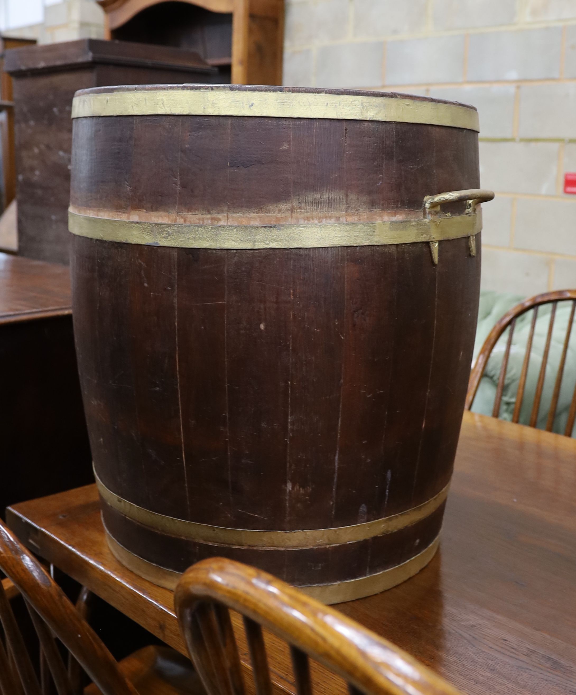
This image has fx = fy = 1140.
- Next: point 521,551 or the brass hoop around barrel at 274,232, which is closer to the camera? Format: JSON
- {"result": "brass hoop around barrel at 274,232"}
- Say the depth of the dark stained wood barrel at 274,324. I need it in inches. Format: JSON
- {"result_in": 49.6}
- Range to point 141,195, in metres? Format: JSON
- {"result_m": 1.280}
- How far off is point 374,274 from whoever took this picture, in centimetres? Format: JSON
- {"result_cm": 127.4}
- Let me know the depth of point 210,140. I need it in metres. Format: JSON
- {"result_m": 1.242}
